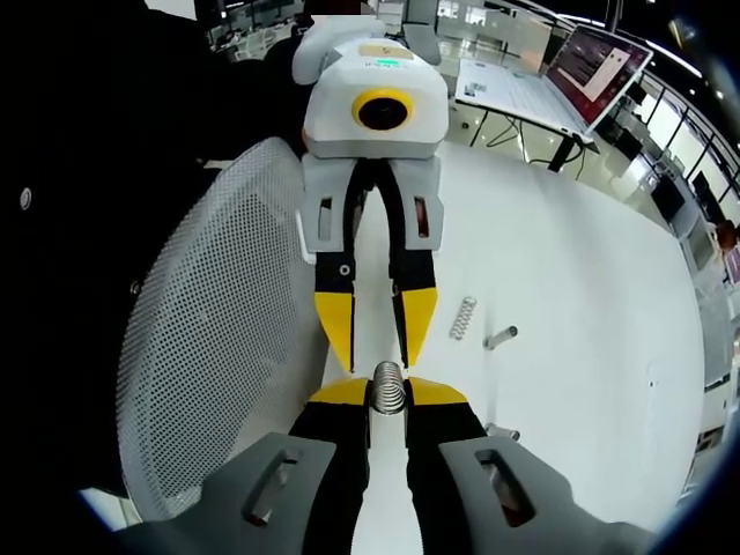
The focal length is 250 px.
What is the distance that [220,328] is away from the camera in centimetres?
16.8

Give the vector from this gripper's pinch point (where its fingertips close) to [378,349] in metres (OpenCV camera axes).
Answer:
(-0.004, 0.022, 0.131)

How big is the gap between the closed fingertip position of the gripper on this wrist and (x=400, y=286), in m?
0.056

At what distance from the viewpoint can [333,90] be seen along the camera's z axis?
0.269 ft

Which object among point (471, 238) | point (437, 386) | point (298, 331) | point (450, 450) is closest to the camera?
point (450, 450)

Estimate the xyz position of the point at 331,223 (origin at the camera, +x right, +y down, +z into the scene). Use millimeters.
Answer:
(-26, -27, 132)

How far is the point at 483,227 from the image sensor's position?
13.42 inches

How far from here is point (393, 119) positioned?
9.6cm

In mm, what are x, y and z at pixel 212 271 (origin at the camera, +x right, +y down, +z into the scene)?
(-133, -1, 163)

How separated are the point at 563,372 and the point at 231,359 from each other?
0.382 m

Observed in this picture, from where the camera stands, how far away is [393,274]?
0.140 meters

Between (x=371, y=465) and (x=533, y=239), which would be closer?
(x=371, y=465)

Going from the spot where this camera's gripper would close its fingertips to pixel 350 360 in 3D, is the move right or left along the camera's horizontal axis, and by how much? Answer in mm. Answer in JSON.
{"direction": "left", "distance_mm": 20}

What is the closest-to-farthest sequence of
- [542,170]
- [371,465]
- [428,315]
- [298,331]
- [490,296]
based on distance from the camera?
[428,315] < [371,465] < [298,331] < [490,296] < [542,170]

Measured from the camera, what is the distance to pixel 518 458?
0.042 meters

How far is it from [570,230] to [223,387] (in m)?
0.559

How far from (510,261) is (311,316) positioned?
276 mm

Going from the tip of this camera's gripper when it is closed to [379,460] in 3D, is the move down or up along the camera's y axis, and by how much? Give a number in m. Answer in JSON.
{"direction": "down", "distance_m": 0.132}

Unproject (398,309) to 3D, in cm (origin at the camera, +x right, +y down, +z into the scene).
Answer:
(1.1, 2.2, 14.1)

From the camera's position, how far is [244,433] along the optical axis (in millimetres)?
173

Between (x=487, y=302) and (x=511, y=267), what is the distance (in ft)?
0.235

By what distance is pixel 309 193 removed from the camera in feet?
0.430

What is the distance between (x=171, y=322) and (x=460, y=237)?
0.346 metres

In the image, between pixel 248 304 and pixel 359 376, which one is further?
pixel 359 376

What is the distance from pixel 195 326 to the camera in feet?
0.487

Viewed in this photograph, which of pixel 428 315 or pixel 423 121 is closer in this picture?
pixel 423 121
